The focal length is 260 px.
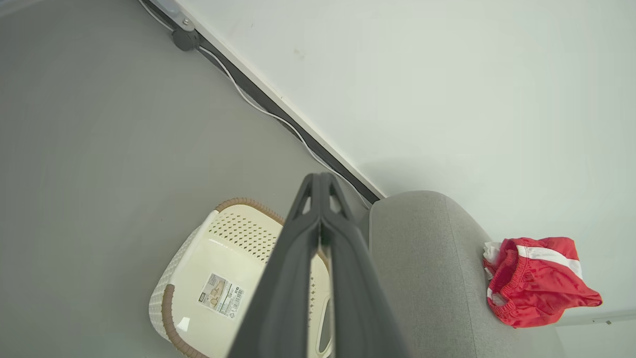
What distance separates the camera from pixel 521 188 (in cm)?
75.0

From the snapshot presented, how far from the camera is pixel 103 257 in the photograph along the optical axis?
0.337 m

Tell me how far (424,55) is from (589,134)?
445 millimetres

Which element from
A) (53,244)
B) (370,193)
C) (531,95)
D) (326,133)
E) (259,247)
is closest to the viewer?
(53,244)

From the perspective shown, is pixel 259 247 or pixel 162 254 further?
pixel 259 247

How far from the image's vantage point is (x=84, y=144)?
0.356 metres

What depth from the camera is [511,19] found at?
17.35 inches

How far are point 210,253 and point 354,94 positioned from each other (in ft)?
1.520

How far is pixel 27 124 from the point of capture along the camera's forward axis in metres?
0.313

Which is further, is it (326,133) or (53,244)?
(326,133)

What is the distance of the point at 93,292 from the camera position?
31.8 centimetres

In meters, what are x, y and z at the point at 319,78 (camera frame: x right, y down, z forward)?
(0.003, -0.236, 0.594)

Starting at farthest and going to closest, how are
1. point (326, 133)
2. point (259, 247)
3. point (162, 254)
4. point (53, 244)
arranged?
point (326, 133)
point (259, 247)
point (162, 254)
point (53, 244)

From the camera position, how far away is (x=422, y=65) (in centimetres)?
53.3

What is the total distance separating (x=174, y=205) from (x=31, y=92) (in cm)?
25.5

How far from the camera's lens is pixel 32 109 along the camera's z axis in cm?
32.0

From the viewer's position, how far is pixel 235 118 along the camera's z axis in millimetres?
587

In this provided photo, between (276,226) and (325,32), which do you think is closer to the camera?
(276,226)

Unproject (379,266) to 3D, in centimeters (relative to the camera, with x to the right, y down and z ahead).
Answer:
(14.0, 19.9, 59.5)

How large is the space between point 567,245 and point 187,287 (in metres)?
0.703

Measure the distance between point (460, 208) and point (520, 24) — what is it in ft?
1.302

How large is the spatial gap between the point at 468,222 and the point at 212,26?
2.382 feet

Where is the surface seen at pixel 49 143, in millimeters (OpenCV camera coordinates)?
(-370, -49, 326)
